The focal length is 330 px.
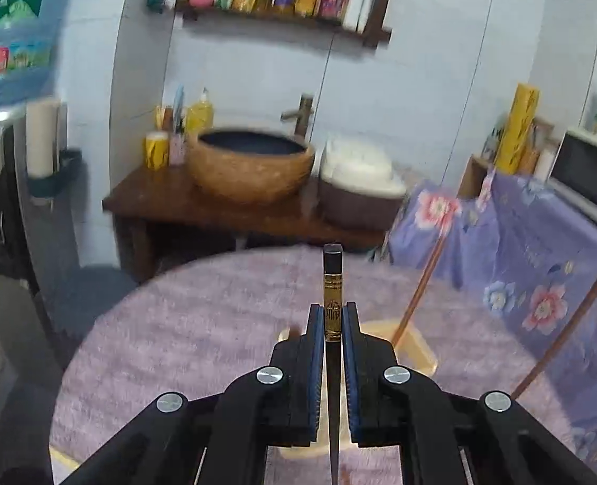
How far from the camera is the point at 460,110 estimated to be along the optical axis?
1.12 meters

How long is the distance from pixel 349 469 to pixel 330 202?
0.62m

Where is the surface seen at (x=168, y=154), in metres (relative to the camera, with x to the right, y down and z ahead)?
(-0.454, -0.298, 1.031)

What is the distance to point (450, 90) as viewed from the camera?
108.0 centimetres

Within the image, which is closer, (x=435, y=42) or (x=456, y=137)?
(x=435, y=42)

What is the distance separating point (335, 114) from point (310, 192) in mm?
351

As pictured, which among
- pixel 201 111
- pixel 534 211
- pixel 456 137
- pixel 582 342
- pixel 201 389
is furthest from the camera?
pixel 456 137

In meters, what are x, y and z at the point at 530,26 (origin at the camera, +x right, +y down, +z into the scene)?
(0.977, -0.942, 0.899)

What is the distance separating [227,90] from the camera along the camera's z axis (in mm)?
1066

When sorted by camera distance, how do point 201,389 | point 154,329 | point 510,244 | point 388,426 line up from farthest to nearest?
point 510,244 > point 154,329 > point 201,389 > point 388,426

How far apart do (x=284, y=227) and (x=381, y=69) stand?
2.363 feet

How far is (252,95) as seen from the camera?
108.2 cm

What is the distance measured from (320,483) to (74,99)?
998 millimetres

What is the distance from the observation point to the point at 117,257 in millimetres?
932

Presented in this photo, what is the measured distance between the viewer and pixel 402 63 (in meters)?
1.03

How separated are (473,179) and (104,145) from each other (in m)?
1.36

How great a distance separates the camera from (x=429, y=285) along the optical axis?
2.137 ft

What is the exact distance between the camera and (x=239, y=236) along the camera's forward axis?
1.10 metres

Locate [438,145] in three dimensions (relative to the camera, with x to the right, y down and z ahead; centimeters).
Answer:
(56.9, -39.8, 119.9)

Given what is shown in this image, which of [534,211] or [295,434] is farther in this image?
[534,211]

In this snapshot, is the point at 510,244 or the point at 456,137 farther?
the point at 456,137

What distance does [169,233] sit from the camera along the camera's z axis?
1.00 meters

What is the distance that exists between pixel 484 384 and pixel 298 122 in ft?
3.13
